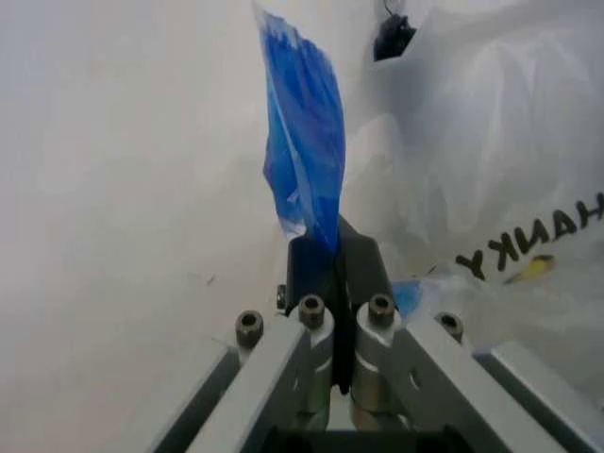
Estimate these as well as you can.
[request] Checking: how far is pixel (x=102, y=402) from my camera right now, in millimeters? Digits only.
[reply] 360
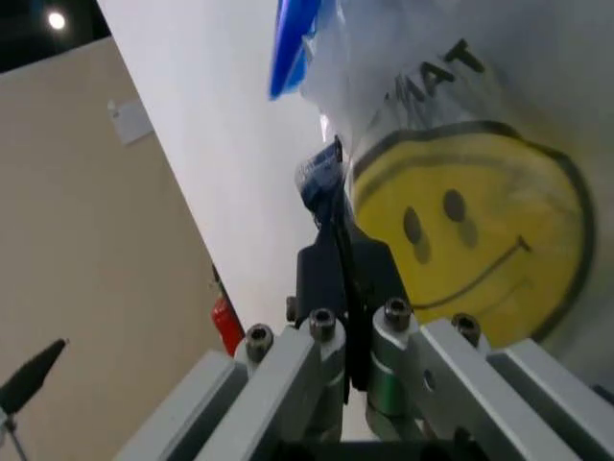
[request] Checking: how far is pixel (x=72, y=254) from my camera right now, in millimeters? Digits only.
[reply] 1854
